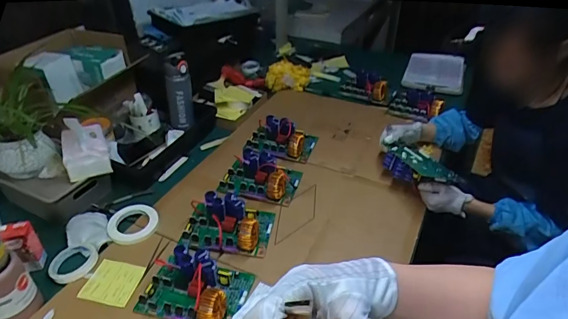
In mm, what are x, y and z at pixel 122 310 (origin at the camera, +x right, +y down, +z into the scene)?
(-303, 282, 737)

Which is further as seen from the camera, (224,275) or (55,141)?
(55,141)

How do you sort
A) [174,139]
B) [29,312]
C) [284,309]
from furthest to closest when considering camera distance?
[174,139] > [29,312] > [284,309]

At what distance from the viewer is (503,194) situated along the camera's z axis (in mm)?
970

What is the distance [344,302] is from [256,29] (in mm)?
1451

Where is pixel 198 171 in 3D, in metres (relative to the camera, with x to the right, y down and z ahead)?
(-0.222, 0.032, 1.020)

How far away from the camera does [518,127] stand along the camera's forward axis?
0.918m

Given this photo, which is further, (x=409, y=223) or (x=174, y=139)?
(x=174, y=139)

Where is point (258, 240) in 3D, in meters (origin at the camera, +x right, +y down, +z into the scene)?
(-0.055, 0.174, 0.851)

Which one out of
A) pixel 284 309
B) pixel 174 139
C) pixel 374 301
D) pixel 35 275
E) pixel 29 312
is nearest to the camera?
pixel 284 309

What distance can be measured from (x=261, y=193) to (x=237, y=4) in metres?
0.846

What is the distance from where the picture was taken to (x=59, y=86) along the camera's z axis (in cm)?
110.8

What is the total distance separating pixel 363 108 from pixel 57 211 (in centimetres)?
102.2

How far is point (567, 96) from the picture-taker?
87.0cm

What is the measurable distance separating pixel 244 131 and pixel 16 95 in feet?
1.890

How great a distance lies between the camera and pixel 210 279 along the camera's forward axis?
2.488 ft

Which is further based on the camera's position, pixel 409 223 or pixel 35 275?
pixel 409 223

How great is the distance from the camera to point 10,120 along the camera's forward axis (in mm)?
846

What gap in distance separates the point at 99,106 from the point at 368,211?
2.585 feet

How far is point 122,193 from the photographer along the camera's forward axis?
1.000 meters

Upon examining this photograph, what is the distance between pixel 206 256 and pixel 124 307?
0.578ft

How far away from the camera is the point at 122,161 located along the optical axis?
1.001 m

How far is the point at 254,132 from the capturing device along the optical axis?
3.824ft
